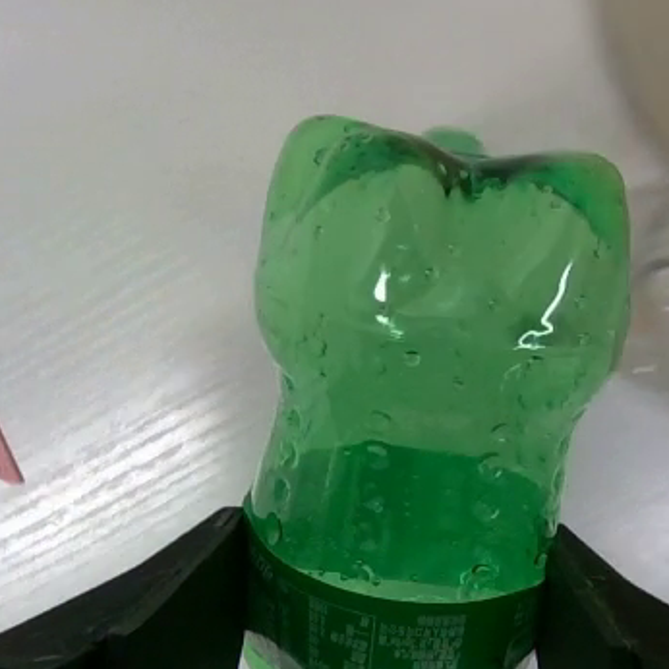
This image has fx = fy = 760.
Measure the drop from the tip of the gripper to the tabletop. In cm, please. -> 10.4 cm
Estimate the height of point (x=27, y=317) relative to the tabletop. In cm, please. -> 0.0 cm
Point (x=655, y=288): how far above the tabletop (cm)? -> 5.4 cm
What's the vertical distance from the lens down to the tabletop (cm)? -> 24.8 cm
